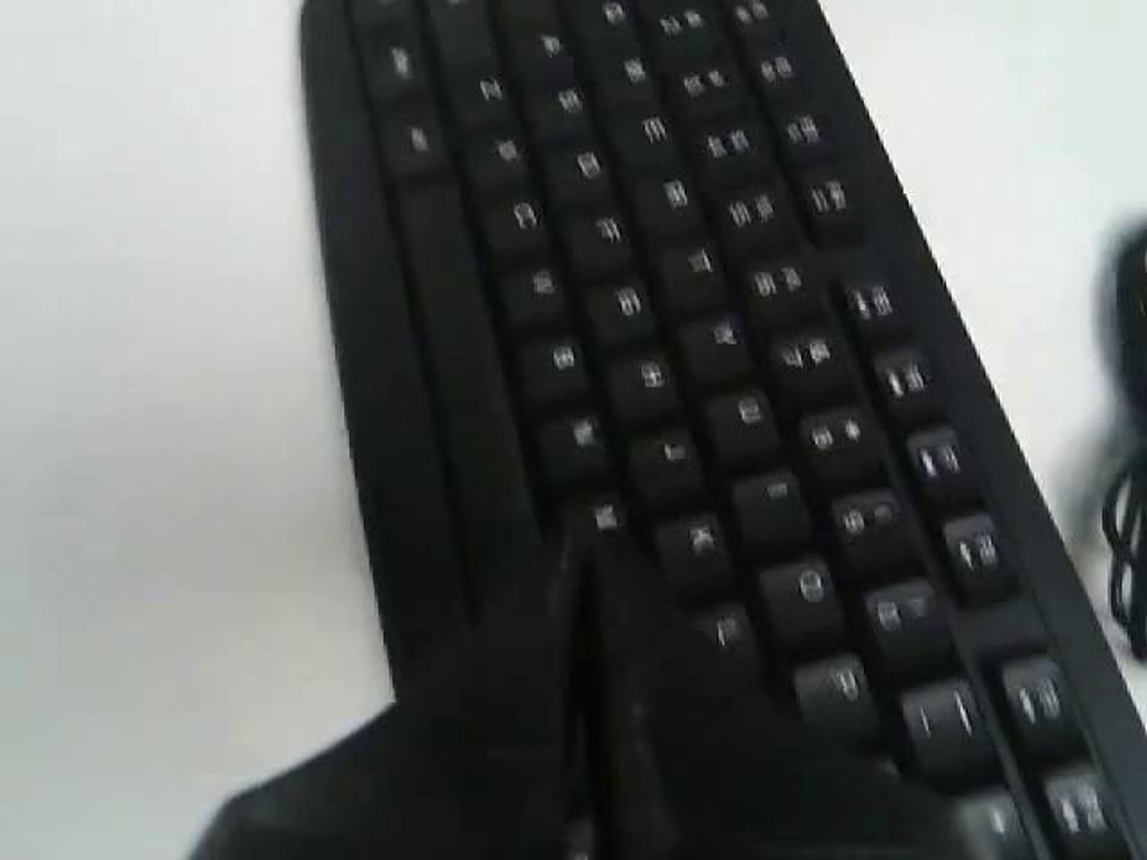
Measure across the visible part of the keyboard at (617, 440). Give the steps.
Physical size ~ 14.4 cm
Edges: (355, 471), (993, 397)
Size in pixels = sqrt((993 - 355)**2 + (471 - 397)**2) = 642 px
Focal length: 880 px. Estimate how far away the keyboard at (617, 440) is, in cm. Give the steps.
Depth = focal length * physical size / size in pixels = 880 * 14.4 / 642 = 19.7 cm
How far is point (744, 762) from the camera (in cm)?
6.2
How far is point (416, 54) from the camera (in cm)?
23.7
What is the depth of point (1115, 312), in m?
0.228
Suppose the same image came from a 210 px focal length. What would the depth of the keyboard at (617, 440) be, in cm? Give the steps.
Depth = focal length * physical size / size in pixels = 210 * 14.4 / 642 = 4.7 cm
